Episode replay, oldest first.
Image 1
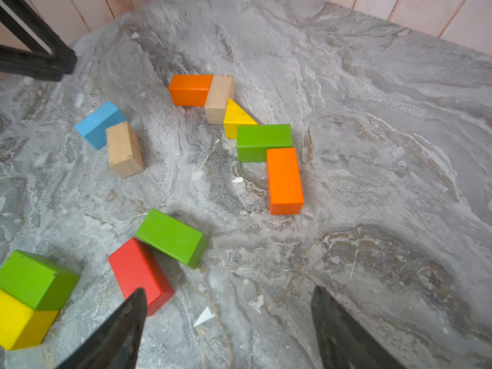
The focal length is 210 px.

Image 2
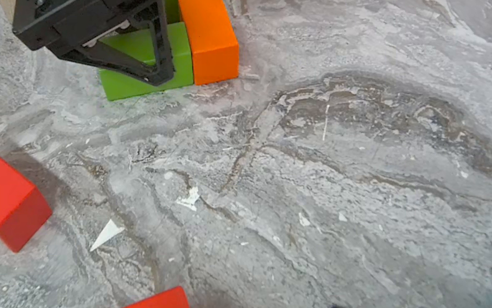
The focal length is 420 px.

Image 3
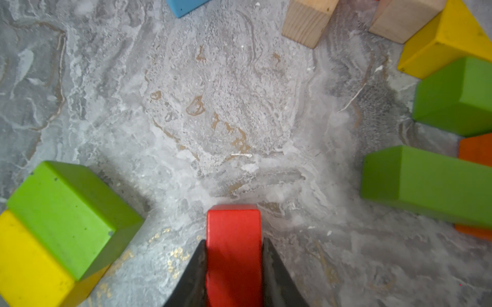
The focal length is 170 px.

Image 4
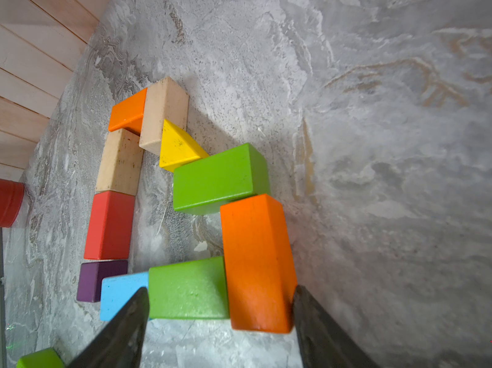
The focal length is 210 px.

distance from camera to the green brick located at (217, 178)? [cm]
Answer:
approx. 12.6 centimetres
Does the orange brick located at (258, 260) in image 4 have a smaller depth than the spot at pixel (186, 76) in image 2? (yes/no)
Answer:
yes
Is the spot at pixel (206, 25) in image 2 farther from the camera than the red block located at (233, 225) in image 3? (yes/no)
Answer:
yes
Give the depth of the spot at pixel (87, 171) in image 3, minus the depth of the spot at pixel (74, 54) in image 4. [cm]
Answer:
-29.4 centimetres
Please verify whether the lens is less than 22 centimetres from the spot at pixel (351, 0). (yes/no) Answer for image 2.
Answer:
no
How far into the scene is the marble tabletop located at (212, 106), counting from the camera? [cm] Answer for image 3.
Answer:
approx. 13.2 centimetres
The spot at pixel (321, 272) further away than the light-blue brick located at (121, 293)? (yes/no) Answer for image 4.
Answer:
no
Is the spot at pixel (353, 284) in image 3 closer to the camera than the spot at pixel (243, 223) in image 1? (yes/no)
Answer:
yes
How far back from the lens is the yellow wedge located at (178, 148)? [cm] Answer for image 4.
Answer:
approx. 14.8 centimetres
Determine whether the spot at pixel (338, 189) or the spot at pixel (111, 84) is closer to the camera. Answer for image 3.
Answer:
the spot at pixel (338, 189)
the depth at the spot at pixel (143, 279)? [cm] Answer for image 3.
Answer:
approx. 11.2 centimetres
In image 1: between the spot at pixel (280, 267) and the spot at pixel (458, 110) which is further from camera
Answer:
the spot at pixel (458, 110)
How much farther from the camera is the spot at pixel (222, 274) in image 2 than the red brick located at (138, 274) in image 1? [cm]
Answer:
4.4 centimetres
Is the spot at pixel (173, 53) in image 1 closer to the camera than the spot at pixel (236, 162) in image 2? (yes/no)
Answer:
no
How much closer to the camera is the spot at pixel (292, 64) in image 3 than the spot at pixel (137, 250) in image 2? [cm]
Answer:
8.3 centimetres
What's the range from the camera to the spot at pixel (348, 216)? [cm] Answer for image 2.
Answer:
approx. 23.5 centimetres
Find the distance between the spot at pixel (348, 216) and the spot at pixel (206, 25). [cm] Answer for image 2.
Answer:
approx. 13.7 centimetres
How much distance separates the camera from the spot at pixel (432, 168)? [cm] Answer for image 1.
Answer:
approx. 23.7 centimetres
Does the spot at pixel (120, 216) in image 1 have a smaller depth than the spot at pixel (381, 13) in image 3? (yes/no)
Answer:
no
